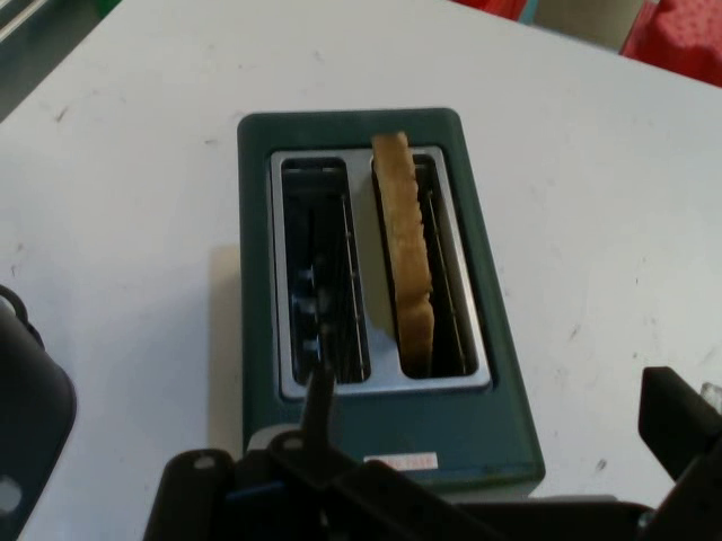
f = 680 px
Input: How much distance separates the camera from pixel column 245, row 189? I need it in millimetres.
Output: Approx. 352 mm
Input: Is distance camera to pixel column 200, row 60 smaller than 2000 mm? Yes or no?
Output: Yes
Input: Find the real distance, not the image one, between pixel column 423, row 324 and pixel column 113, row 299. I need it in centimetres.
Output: Approx. 28 cm
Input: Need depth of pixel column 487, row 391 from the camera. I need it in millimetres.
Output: Approx. 297 mm
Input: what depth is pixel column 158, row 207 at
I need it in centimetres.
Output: Approx. 53 cm
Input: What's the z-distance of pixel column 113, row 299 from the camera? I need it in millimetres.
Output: Approx. 488 mm
